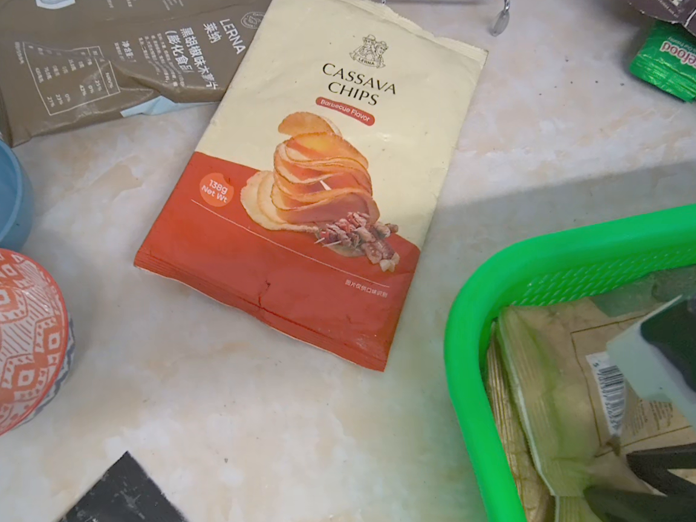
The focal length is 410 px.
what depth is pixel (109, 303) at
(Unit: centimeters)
27.4

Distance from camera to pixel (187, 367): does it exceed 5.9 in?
Yep.

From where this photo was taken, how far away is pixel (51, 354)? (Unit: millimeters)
227

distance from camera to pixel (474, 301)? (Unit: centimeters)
22.6

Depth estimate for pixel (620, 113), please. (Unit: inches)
16.4

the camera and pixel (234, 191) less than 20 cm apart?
Nope.

